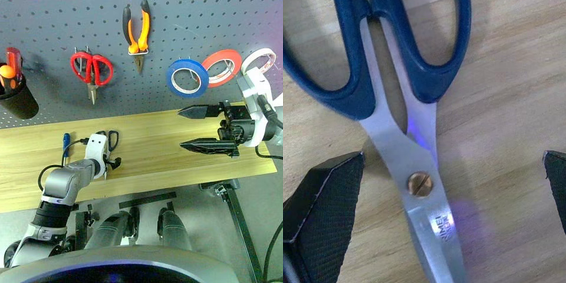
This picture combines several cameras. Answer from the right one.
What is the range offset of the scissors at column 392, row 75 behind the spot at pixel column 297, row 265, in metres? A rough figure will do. around 0.04 metres
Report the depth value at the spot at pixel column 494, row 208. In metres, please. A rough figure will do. around 0.12 metres
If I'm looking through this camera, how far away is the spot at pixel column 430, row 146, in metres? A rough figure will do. around 0.11 metres
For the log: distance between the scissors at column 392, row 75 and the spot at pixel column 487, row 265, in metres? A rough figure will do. around 0.10 metres
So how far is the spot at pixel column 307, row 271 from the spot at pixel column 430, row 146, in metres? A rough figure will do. around 0.06 metres
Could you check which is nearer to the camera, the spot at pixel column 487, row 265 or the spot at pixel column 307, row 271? the spot at pixel column 307, row 271
